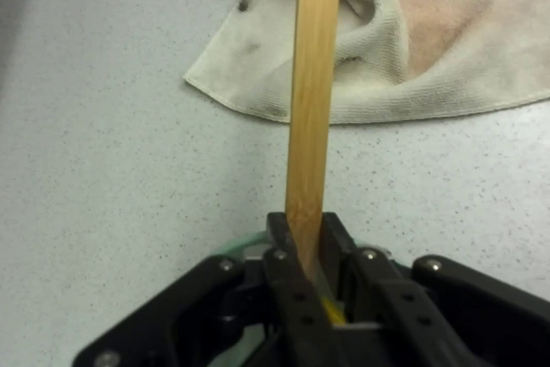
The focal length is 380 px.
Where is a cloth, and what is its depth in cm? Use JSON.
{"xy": [440, 58], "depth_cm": 25.8}
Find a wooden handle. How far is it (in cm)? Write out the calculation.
Pixel: (308, 77)
Edge pixels: (289, 136), (327, 139)
Apparent size = sqrt((327 - 289)**2 + (139 - 136)**2) = 38 px
Real size ~ 1.6 cm
Distance = focal length * real size / apparent size = 380 * 1.6 / 38 = 16.0 cm
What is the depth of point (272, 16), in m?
0.311
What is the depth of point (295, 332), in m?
0.084
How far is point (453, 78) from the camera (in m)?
0.239
